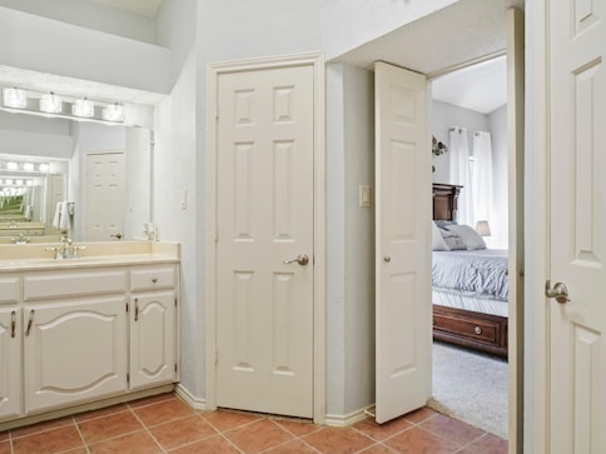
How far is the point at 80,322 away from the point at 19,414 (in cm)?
54

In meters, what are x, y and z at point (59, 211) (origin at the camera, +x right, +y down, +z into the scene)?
(-1.67, -0.10, 2.94)

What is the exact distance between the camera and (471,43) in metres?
2.06

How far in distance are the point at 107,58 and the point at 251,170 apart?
1289 mm

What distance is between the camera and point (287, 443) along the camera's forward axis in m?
2.15

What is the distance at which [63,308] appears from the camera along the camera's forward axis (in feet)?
7.90

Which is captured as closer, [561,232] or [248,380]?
[561,232]

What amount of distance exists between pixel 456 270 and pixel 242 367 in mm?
2223

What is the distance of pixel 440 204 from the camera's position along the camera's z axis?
5.90m

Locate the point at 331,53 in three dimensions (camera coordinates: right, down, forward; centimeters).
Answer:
(15, -95, 230)

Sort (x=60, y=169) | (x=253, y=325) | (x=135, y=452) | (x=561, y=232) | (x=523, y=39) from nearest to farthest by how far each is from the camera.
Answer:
(x=561, y=232)
(x=523, y=39)
(x=135, y=452)
(x=253, y=325)
(x=60, y=169)

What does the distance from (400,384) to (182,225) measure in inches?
65.4

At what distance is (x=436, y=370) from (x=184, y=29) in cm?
298

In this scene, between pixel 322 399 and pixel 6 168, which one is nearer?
pixel 322 399

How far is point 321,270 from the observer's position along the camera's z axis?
93.0 inches

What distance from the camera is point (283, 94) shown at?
2.43m

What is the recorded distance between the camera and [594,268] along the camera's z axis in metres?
1.19

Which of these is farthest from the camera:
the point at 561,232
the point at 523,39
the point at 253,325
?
the point at 253,325

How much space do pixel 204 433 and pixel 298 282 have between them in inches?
37.3

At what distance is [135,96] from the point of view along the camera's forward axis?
9.99 ft

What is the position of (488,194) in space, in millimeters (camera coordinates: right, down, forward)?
(3021, -529, 6825)

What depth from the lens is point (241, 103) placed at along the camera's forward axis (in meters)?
2.50

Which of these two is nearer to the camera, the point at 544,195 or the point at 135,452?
the point at 544,195
